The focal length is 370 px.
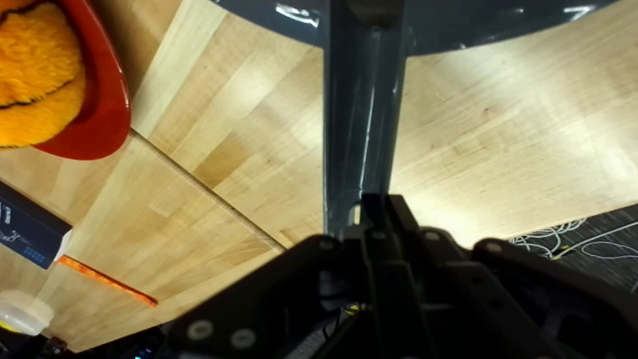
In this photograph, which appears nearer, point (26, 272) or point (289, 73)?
point (289, 73)

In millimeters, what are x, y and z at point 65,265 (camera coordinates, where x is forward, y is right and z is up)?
(700, -487, -164)

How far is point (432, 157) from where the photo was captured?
0.829 ft

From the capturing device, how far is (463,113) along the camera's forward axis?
0.22 m

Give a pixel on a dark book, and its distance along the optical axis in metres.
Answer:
[30,226], 0.563 metres

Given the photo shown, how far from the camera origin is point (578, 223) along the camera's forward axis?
1.41 metres

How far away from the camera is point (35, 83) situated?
236mm

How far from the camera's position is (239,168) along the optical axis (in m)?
0.33

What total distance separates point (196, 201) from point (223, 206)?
0.106 feet

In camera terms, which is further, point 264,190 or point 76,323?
point 76,323

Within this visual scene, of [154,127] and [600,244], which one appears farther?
[600,244]

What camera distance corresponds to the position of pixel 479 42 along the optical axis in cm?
18.9

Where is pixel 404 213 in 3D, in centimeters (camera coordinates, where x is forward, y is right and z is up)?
(14.7, 3.4, -1.4)

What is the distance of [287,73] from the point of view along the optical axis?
243 mm

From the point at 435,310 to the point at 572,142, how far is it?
6.93 inches

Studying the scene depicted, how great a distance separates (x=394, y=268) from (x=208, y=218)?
1.135ft

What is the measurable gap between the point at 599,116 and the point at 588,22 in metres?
0.05

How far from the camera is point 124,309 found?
0.81 metres

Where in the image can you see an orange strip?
(107, 282)
